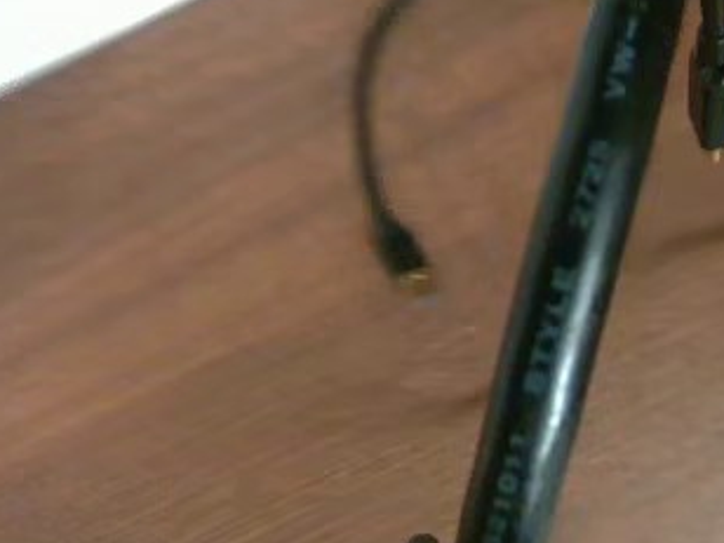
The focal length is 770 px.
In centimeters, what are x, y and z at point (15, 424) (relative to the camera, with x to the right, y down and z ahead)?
(-14.5, 6.5, 34.4)

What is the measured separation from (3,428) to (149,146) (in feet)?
0.443

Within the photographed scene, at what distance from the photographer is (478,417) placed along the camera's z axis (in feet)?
1.002

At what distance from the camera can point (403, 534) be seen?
30.5 centimetres

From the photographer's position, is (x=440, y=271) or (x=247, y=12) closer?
(x=440, y=271)

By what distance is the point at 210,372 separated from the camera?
1.081 feet

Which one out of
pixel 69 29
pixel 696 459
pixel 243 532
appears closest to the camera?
pixel 696 459

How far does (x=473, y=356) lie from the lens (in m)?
0.309

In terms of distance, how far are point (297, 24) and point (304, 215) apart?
0.084 meters

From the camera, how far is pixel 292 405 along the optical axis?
321mm

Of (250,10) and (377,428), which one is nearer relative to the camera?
(377,428)

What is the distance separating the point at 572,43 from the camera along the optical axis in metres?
0.317

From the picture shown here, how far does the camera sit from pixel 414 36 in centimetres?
33.0

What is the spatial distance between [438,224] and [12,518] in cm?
21.7

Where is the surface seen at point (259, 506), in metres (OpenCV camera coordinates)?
(-0.041, 0.097, 0.318)

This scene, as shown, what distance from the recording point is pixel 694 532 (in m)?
0.283

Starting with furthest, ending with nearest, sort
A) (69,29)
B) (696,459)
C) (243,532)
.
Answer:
(69,29)
(243,532)
(696,459)

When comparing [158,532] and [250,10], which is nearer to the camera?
[158,532]

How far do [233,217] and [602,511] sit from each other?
195 millimetres

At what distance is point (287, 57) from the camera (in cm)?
34.0

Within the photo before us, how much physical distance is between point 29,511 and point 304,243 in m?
0.161

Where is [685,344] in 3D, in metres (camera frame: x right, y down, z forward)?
(0.130, 0.029, 0.292)

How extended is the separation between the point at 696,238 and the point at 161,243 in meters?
0.225
